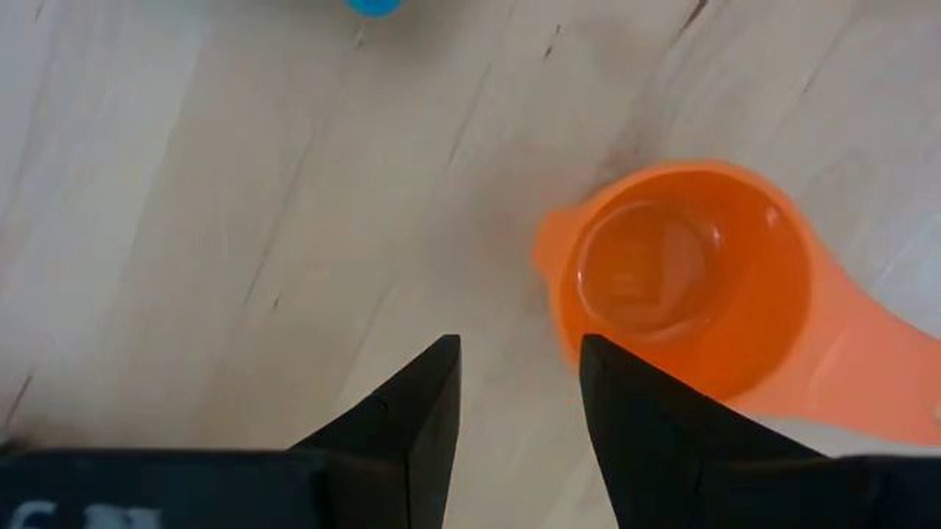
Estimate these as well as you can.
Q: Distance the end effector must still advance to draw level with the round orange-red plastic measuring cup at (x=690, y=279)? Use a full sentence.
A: The along-axis distance from the fingertips to the round orange-red plastic measuring cup at (x=690, y=279) works out to 5.0 cm.
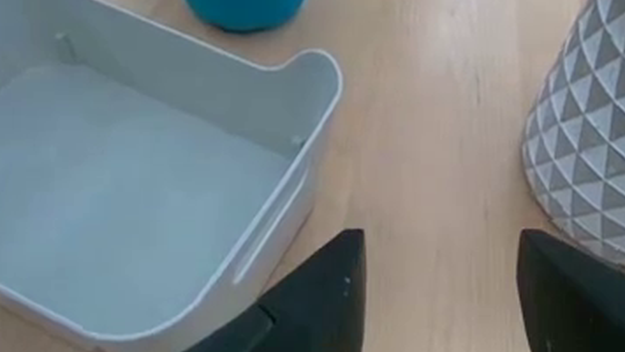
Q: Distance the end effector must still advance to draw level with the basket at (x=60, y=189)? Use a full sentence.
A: The along-axis distance from the fingertips to the basket at (x=60, y=189) works out to 15.2 cm.
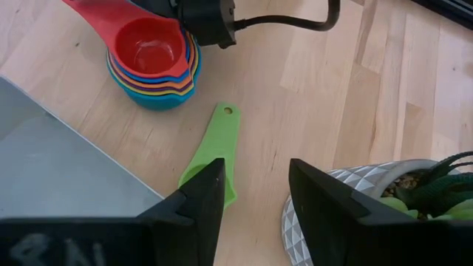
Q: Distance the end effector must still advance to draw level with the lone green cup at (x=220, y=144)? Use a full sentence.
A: The along-axis distance from the fingertips to the lone green cup at (x=220, y=144) works out to 13.6 cm.
